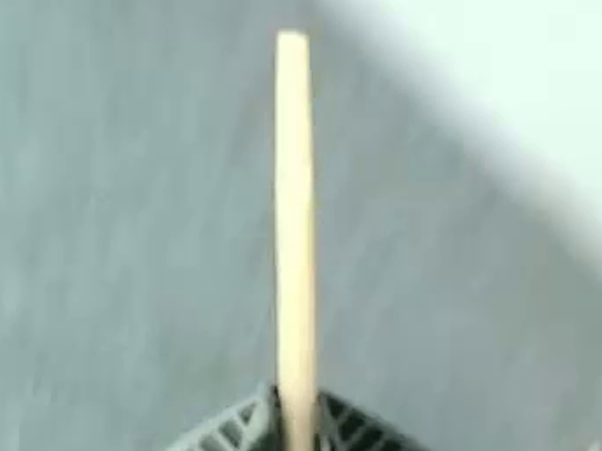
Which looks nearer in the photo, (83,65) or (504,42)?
(83,65)

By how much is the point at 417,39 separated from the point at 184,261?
175mm

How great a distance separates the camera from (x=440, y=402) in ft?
1.02

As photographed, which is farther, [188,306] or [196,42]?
[196,42]

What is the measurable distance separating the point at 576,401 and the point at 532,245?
2.94 inches

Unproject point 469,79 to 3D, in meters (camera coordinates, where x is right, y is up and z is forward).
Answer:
(0.086, 0.074, 0.403)

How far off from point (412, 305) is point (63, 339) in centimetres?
13.7

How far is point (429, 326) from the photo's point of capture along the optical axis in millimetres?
326

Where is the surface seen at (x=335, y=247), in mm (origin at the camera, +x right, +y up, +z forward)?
(14, -9, 331)

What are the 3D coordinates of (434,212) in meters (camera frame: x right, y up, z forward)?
(0.060, 0.006, 0.354)

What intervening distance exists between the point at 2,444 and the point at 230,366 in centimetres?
7.9

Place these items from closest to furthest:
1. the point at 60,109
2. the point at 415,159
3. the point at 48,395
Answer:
the point at 48,395, the point at 60,109, the point at 415,159

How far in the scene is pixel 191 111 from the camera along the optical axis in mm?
338

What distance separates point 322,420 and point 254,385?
18.2 centimetres

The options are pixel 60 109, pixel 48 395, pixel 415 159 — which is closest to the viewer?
pixel 48 395

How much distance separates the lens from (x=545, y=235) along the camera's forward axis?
366 millimetres

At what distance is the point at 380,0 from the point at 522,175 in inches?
4.37

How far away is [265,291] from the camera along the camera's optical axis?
1.025 feet

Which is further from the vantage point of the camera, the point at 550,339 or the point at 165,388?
the point at 550,339

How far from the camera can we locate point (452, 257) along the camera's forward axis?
0.35 meters

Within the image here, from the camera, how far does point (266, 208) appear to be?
12.95 inches

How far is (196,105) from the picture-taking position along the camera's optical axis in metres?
0.34

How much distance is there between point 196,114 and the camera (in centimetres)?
33.9
